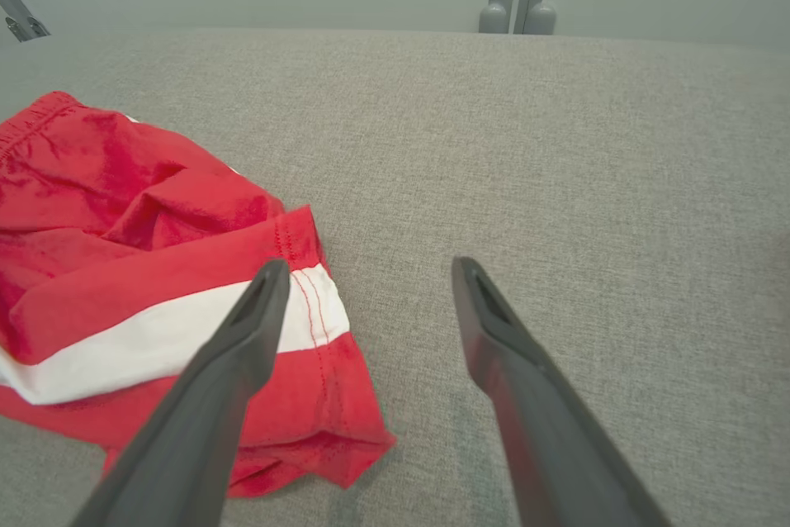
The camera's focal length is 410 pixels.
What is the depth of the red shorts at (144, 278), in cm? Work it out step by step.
Real size ≈ 16.8 cm
Endpoints: (87, 441), (193, 142)
Apparent size = sqrt((193 - 87)^2 + (441 - 142)^2) = 317 px
Distance = focal length * real size / apparent size = 410 * 16.8 / 317 = 21.7 cm
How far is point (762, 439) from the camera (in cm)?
15.8
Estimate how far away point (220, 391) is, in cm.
7.1
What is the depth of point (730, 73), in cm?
28.2
